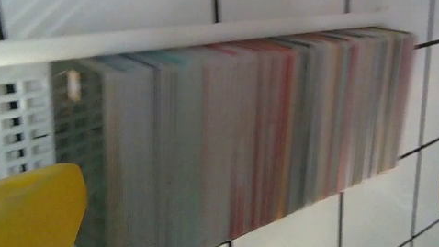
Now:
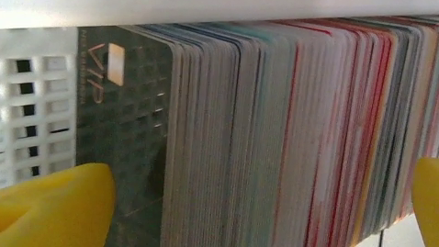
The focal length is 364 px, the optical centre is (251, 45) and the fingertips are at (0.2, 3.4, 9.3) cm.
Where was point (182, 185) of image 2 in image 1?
[119, 173]
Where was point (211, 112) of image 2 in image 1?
[138, 120]
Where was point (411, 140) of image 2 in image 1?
[325, 133]
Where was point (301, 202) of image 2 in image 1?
[224, 184]
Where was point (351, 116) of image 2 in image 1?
[262, 117]
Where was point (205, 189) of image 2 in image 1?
[138, 175]
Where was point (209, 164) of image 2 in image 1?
[140, 157]
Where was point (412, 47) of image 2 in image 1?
[315, 59]
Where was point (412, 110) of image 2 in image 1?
[322, 109]
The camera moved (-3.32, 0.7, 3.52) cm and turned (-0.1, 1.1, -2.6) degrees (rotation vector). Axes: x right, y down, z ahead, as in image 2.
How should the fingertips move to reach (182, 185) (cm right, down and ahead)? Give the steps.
In image 1: (119, 173)
Lens distortion: small
Without the rotation = (119, 173) rotated by (0.1, -1.1, 2.6) degrees = (105, 167)
Shift in x = 105 − 182 = -77 px
Pixels from centre = 105 − 251 = -146 px
Depth = (focal length × move right − pixels from centre × move ahead) ÷ shift = (364 × (-3.32) − (-146) × 3.52) ÷ (-77) = (-1208.48 − (-513.92)) ÷ (-77) = -694.56 ÷ (-77) = 9.0 cm
Right of the camera = (x − centre x) × depth ÷ focal length = (182 − 251) × 9.0 ÷ 364 = -1.7 cm
Down from the camera = (y − centre y) × depth ÷ focal length = (185 − 45) × 9.0 ÷ 364 = 3.5 cm
Offset = (right, down, depth) − fingertips = (-1.7, 3.5, 9.0) − (0.2, 3.4, 9.3) = (-1.9, 0.1, -0.3) cm
Would the fingertips close on that exact spot? yes
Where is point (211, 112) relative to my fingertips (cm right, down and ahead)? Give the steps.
In image 1: (138, 120)
Lens distortion: small
Without the rotation = (138, 120) rotated by (0.1, -1.1, 2.6) degrees = (127, 114)
Shift in x = 127 − 211 = -84 px
Pixels from centre = 127 − 251 = -124 px
Depth = (focal length × move right − pixels from centre × move ahead) ÷ shift = (364 × (-3.32) − (-124) × 3.52) ÷ (-84) = (-1208.48 − (-436.48)) ÷ (-84) = -772 ÷ (-84) = 9.2 cm
Right of the camera = (x − centre x) × depth ÷ focal length = (211 − 251) × 9.2 ÷ 364 = -1.0 cm
Down from the camera = (y − centre y) × depth ÷ focal length = (112 − 45) × 9.2 ÷ 364 = 1.7 cm
Offset = (right, down, depth) − fingertips = (-1.0, 1.7, 9.2) − (0.2, 3.4, 9.3) = (-1.2, -1.7, -0.1) cm
Would the fingertips close on that exact spot? maybe
